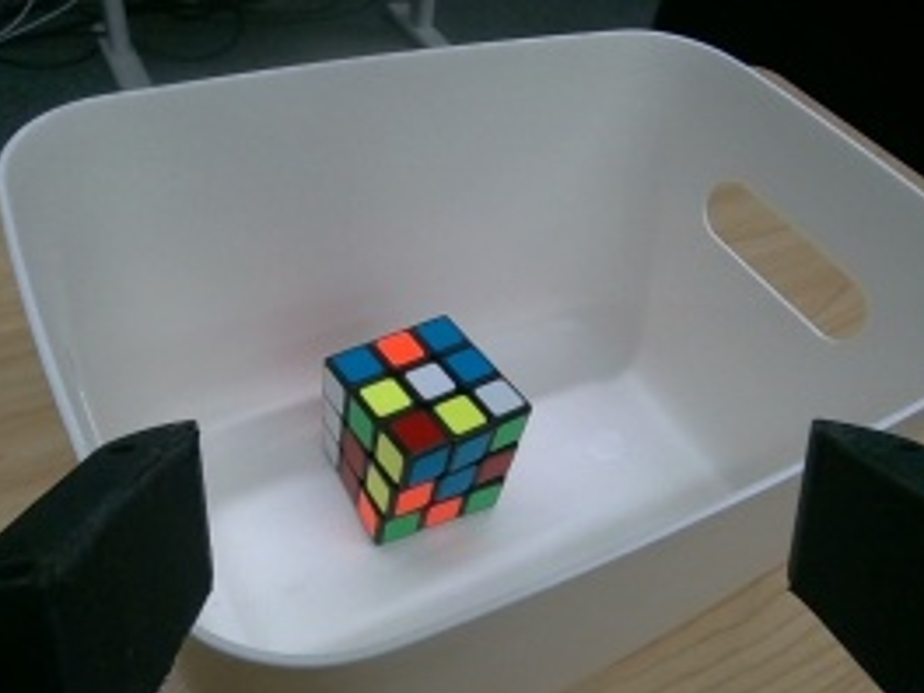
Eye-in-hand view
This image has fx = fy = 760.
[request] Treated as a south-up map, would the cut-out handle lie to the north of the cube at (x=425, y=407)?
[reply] no
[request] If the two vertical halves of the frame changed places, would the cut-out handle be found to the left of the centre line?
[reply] yes
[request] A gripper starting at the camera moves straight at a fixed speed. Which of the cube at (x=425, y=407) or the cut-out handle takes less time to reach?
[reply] the cube
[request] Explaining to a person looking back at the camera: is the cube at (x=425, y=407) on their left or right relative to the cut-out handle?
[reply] right
